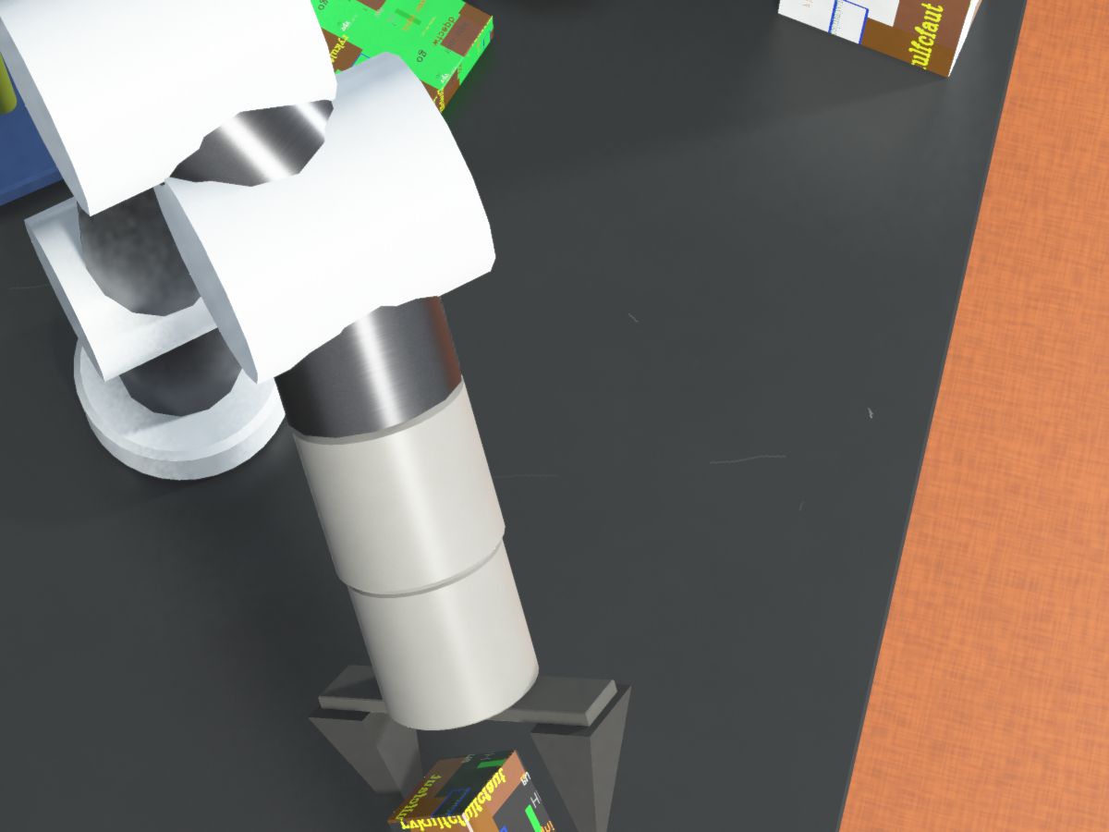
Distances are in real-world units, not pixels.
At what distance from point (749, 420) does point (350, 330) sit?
1.762 feet

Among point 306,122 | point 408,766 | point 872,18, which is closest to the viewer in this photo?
point 306,122

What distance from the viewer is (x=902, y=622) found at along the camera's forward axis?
86.81 inches

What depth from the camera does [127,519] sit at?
1.414m

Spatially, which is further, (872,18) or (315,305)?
(872,18)

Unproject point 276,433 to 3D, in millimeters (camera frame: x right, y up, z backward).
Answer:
(-147, -9, -1434)

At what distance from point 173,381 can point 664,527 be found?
10.47 inches

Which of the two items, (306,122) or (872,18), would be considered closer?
(306,122)

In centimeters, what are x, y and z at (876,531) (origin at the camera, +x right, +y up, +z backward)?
(16.8, -6.0, -141.7)

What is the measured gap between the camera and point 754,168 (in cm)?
149.7

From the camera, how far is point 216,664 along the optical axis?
4.545 feet

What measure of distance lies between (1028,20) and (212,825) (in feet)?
4.393

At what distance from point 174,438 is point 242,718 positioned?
14.8 cm

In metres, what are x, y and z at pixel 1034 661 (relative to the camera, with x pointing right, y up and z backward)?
(0.388, -0.198, -2.194)

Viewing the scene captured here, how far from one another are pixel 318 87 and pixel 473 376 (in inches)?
21.57

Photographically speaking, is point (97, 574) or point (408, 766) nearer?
point (408, 766)

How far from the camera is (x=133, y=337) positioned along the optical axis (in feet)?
4.166

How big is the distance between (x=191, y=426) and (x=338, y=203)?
0.506 meters

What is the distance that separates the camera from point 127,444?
1394mm

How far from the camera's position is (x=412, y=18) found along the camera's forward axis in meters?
1.502

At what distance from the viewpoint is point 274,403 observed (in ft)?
4.612

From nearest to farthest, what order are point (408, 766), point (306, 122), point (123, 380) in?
point (306, 122) → point (408, 766) → point (123, 380)

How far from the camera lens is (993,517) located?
224.0 cm
